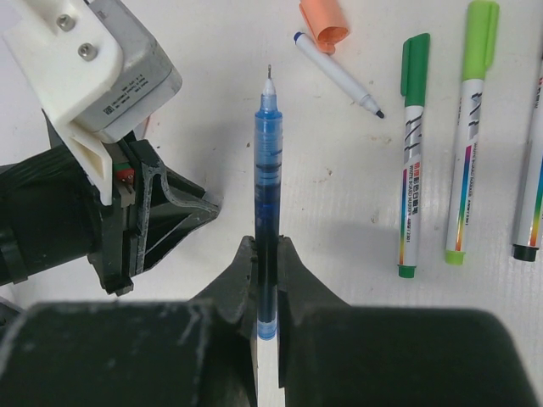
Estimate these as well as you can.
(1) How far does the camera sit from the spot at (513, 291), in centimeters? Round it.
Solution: ~17 centimeters
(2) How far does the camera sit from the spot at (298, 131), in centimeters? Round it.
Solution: ~24 centimeters
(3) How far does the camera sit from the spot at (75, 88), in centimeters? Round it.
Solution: ~11 centimeters
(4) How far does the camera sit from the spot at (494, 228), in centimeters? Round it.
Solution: ~17 centimeters
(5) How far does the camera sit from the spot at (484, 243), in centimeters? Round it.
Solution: ~18 centimeters
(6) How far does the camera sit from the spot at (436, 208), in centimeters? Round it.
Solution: ~19 centimeters
